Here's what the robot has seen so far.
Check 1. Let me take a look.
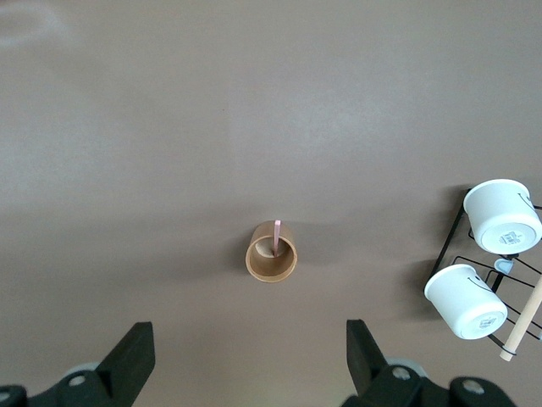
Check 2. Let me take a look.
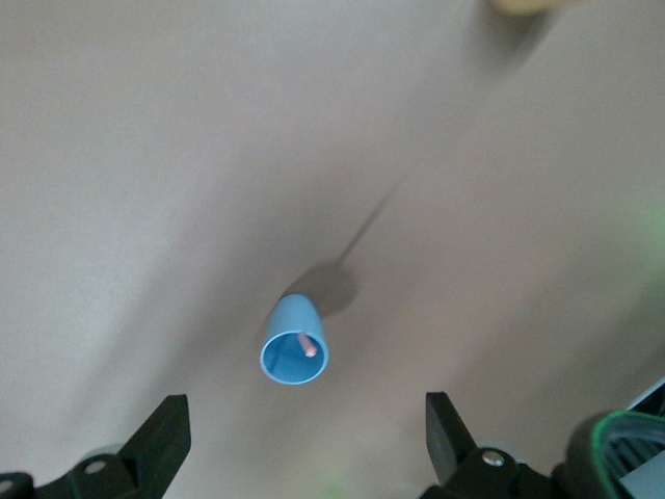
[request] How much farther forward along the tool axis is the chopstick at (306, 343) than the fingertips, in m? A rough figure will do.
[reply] 0.33 metres.
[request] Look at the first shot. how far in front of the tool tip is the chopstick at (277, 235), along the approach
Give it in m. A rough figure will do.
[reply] Looks like 0.36 metres.
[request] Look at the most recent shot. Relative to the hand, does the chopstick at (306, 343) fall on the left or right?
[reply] Left for the chopstick at (306, 343).
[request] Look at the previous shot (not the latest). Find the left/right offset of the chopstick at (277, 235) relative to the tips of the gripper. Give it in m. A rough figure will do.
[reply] My estimate is 0.02 metres to the right.
